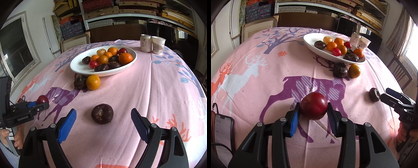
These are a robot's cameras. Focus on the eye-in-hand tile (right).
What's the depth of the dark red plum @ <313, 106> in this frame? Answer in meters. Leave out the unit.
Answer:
0.099
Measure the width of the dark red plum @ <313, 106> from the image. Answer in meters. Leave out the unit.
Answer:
0.040
